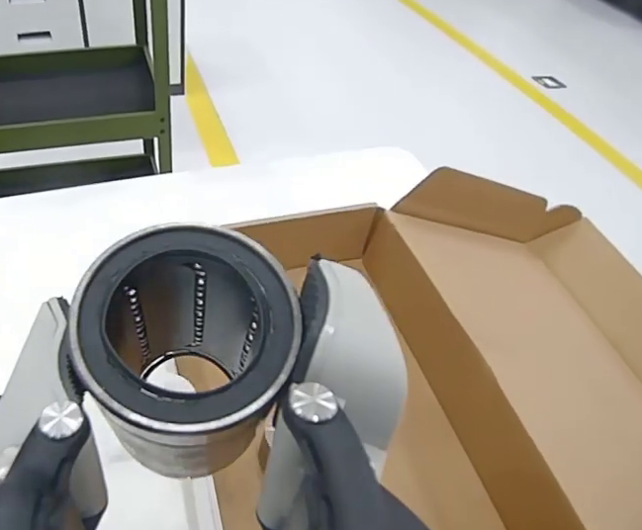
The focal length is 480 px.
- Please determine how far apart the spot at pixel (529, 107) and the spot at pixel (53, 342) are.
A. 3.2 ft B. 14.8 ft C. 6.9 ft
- C
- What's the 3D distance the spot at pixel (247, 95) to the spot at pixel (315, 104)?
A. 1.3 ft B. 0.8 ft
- B
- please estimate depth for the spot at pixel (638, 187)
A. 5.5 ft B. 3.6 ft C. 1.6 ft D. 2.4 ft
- A
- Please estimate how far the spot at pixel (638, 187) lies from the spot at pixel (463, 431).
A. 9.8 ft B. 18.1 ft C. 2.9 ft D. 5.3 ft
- D
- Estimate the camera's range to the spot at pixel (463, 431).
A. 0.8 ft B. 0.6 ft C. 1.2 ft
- C
